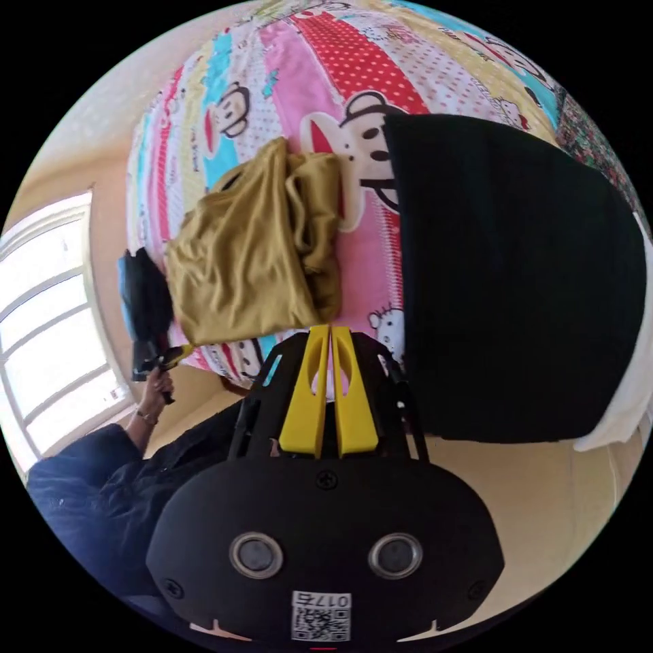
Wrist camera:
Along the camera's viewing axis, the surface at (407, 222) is 11.9 centimetres out.
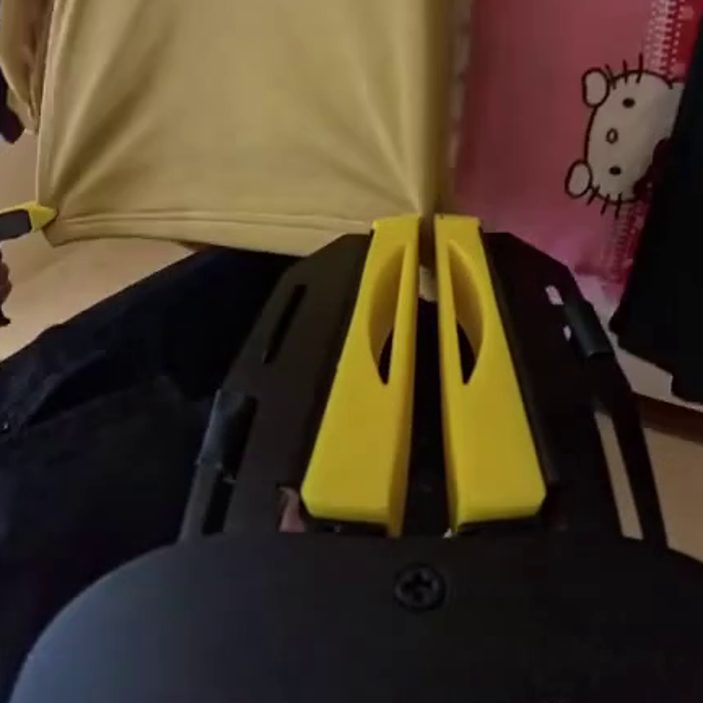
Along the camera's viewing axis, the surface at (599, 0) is 14.8 centimetres out.
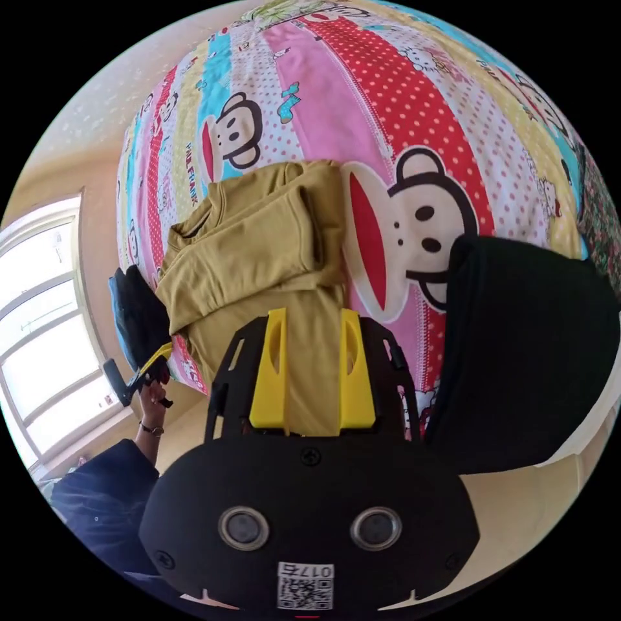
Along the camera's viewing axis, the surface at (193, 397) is 127.7 centimetres out.
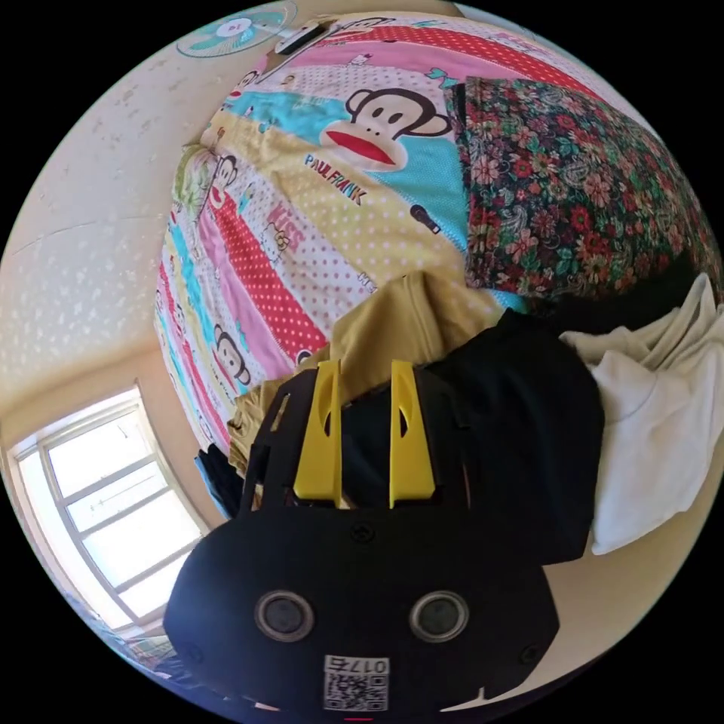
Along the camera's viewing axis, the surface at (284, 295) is 31.5 centimetres out.
